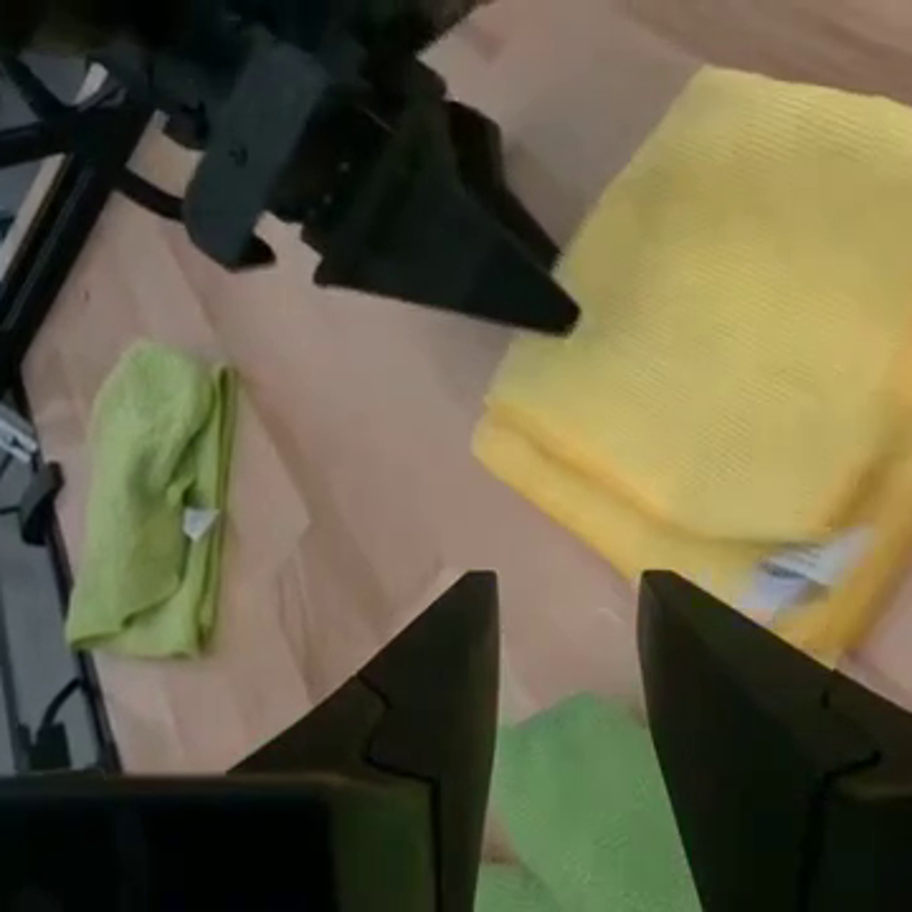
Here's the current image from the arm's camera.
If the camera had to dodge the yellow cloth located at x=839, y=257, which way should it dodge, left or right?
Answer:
left
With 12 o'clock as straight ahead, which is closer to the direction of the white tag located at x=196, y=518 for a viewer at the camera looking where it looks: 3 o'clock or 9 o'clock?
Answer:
9 o'clock
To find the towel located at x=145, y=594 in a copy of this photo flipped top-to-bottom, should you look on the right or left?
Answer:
left
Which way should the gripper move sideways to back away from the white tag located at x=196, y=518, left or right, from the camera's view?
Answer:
right
